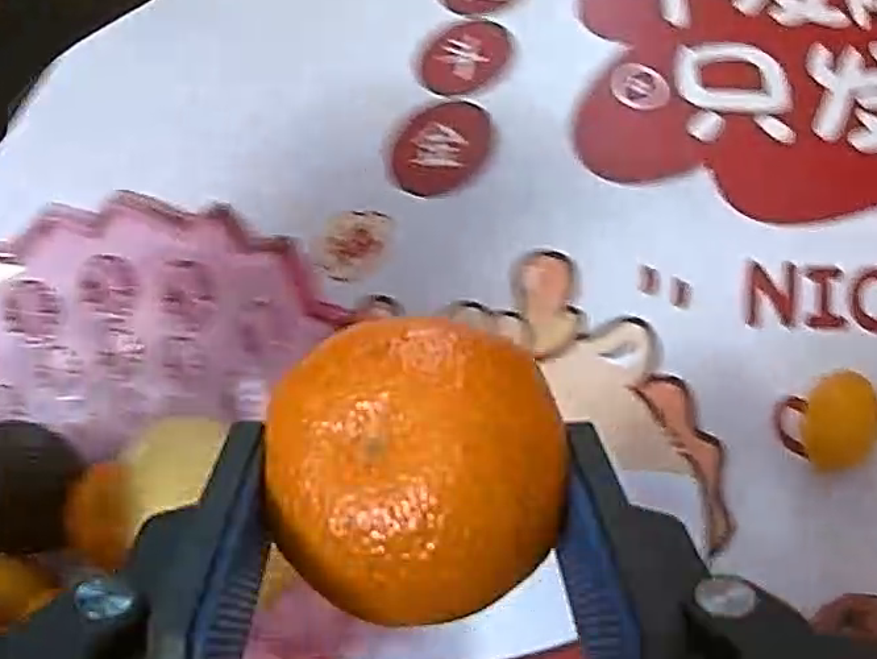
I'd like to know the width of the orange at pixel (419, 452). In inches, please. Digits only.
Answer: 1.6
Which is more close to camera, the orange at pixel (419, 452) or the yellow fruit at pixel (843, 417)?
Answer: orange
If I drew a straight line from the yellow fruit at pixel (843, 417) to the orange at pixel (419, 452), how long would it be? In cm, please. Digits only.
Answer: 21.4
